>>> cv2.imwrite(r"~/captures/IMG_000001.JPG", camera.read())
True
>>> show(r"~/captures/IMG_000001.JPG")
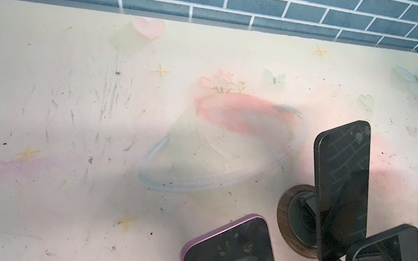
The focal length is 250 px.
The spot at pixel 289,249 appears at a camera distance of 310 mm.
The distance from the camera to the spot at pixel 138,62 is 431 mm.
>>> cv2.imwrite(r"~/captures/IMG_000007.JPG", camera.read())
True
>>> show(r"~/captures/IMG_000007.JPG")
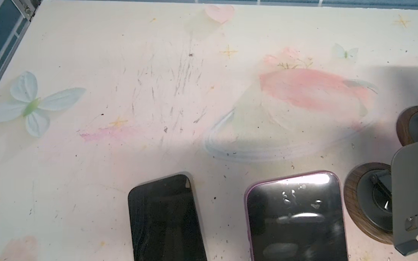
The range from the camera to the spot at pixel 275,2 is 520 mm.
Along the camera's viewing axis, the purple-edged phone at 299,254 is 168 mm out.
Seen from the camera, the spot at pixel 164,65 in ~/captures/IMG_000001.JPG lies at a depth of 435 mm.
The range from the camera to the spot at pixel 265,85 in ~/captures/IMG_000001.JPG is 448 mm.
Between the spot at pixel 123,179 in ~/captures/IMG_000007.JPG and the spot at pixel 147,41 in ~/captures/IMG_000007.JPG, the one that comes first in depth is the spot at pixel 123,179 in ~/captures/IMG_000007.JPG.
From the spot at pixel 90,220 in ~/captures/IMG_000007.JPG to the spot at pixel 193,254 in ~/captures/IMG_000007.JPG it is 126 mm.
